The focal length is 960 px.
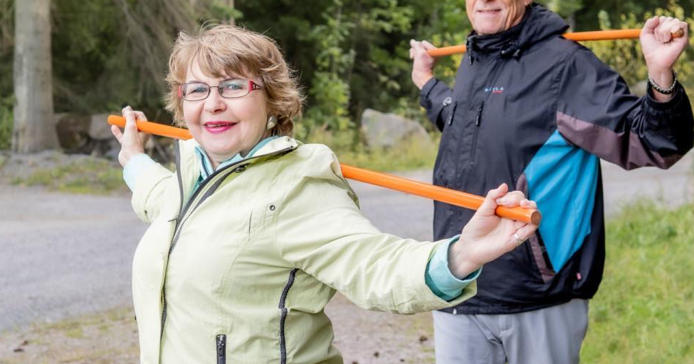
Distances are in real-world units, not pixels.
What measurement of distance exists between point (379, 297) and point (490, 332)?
108 centimetres

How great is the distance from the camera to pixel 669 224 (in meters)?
7.22

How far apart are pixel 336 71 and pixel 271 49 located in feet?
50.2

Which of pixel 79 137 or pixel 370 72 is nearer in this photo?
pixel 79 137

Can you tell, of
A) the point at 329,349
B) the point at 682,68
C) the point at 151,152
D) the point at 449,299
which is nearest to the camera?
the point at 449,299

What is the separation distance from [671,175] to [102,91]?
28.1ft

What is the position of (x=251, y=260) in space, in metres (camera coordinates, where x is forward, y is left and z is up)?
(1.97, 0.19, -0.16)

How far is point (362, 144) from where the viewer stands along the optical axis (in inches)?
573

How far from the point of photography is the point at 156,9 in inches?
518

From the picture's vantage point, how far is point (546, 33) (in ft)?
9.29

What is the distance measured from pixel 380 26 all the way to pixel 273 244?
1579 centimetres

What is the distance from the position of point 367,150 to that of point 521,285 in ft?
37.9

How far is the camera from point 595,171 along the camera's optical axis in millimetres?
2775

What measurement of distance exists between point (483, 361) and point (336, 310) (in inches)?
142

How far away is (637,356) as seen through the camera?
466 cm

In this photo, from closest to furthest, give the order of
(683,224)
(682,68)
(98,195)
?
(683,224) < (98,195) < (682,68)

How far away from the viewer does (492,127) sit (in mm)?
2798

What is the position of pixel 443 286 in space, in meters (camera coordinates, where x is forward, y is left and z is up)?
(1.79, -0.18, -0.19)

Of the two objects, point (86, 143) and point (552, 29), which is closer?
point (552, 29)

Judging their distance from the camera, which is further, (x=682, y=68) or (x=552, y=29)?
(x=682, y=68)

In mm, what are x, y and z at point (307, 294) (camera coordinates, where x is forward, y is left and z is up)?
(2014, 81, -233)

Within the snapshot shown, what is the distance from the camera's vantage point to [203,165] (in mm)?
2180

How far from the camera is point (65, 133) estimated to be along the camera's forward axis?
15.1 m
